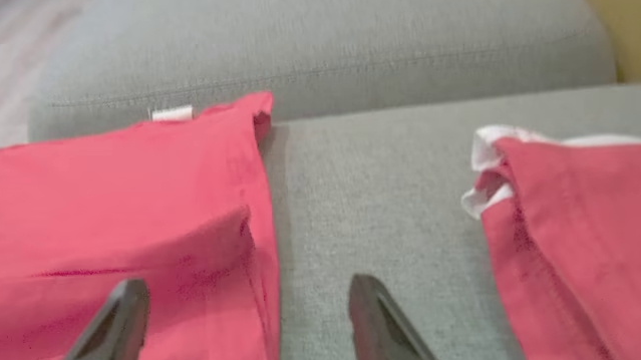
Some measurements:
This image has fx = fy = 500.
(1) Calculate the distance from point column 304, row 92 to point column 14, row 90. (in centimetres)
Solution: Estimated: 119.5 centimetres.
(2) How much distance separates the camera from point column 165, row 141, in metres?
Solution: 0.286 metres, roughly.
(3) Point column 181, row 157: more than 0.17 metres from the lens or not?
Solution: yes
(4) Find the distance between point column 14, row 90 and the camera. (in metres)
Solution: Looks like 1.289 metres.
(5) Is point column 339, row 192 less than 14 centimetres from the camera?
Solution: no
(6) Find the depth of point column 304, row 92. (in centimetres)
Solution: Roughly 44.1 centimetres from the viewpoint.
